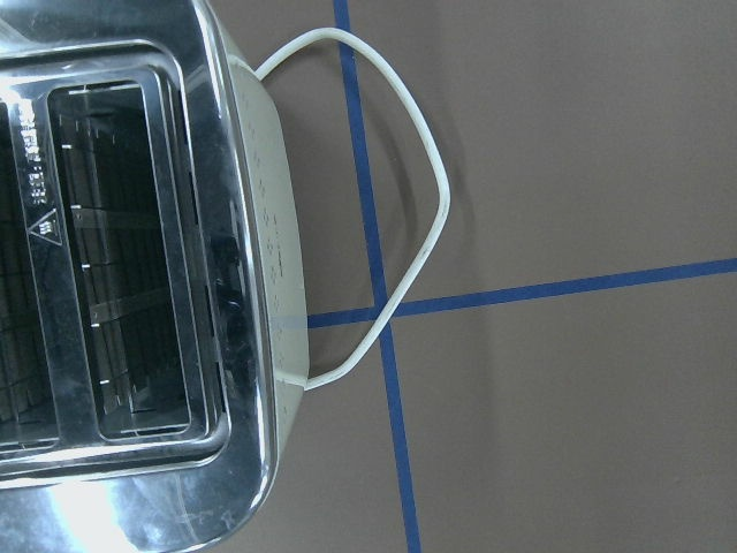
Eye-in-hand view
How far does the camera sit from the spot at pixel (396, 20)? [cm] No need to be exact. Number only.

38

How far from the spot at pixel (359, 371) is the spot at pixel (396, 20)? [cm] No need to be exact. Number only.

26

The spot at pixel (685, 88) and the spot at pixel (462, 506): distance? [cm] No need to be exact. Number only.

35

